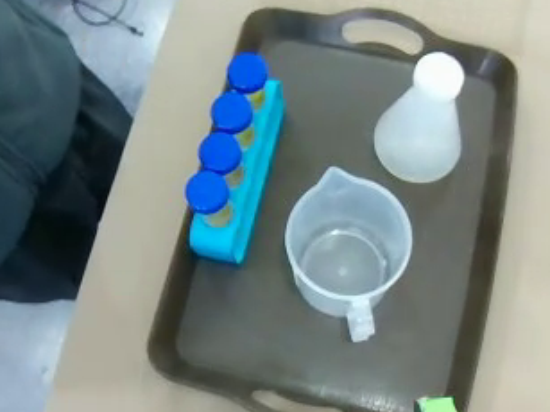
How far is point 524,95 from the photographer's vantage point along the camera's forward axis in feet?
2.131

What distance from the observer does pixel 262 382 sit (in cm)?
57.0

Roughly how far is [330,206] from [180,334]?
0.182 m

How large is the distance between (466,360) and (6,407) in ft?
4.297

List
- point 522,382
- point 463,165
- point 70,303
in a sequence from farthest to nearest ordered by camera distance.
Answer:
point 70,303 > point 463,165 > point 522,382

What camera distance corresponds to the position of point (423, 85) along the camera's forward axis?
1.636ft

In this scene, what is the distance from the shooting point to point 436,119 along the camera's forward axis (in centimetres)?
53.1

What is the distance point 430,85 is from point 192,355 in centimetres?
31.6

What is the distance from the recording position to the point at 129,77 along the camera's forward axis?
1.744 m

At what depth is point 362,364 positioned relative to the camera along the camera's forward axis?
570 mm

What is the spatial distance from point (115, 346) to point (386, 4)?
46.1cm

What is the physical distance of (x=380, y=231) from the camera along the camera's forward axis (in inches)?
22.67

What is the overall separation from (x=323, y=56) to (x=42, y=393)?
1202 mm

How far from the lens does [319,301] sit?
1.737 ft

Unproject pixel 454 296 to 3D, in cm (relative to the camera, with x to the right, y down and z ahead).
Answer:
(16.7, 8.1, 58.4)

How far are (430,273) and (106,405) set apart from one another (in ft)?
1.074

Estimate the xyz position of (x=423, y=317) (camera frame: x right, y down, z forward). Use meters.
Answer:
(0.138, 0.100, 0.580)

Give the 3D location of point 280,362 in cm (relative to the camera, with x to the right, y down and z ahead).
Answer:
(0.7, 14.0, 57.5)

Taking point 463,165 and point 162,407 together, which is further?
point 463,165

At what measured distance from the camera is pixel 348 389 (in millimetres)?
564

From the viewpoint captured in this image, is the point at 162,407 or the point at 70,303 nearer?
the point at 162,407

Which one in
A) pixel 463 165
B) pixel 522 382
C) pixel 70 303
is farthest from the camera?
pixel 70 303

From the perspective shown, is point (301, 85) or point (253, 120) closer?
point (253, 120)
